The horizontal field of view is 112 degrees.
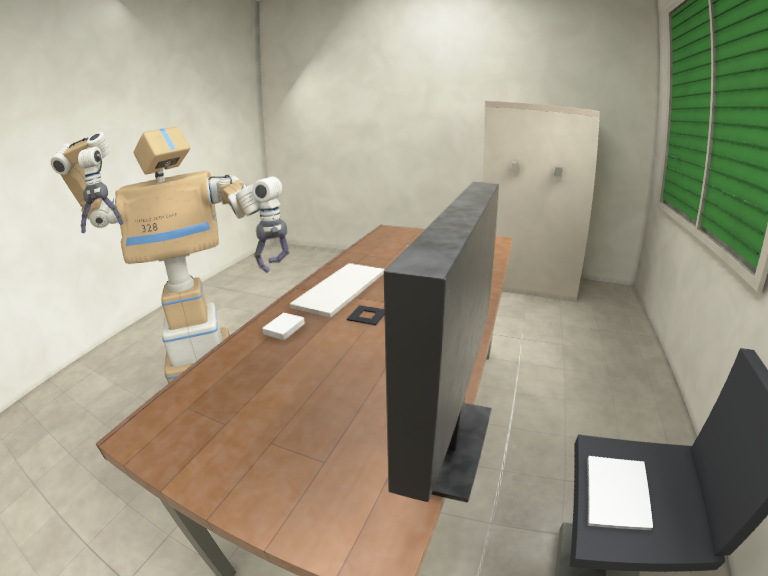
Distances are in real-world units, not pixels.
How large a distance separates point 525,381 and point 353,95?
3114mm

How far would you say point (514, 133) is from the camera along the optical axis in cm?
275.6

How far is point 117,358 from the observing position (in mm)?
2404

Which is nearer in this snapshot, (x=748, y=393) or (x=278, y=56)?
(x=748, y=393)

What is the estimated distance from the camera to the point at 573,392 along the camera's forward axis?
205.7 centimetres

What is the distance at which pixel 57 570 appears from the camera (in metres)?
0.920

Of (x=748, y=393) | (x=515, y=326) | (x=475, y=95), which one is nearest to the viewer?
(x=748, y=393)

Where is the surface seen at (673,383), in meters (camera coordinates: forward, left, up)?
(2.004, -1.878, -0.619)

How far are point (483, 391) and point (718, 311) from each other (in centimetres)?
145.4

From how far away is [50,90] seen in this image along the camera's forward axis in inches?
69.67

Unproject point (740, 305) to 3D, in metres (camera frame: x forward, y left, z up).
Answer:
(1.368, -1.764, -0.087)

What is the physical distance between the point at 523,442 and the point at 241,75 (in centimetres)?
421.4

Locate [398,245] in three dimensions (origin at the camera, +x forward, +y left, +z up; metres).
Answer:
(2.061, -0.077, 0.225)

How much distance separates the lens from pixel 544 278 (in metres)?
3.132

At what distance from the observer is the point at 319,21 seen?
3.395 metres

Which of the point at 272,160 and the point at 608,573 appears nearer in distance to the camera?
the point at 608,573

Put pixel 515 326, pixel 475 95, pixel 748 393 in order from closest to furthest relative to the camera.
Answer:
pixel 748 393, pixel 515 326, pixel 475 95

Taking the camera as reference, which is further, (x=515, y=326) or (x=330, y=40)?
(x=330, y=40)

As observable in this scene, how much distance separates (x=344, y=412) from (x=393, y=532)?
0.355 metres

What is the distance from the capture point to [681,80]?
6.513ft

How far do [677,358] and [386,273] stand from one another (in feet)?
8.676

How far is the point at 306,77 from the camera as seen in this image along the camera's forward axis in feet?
12.173

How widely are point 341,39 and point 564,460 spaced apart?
158.18 inches
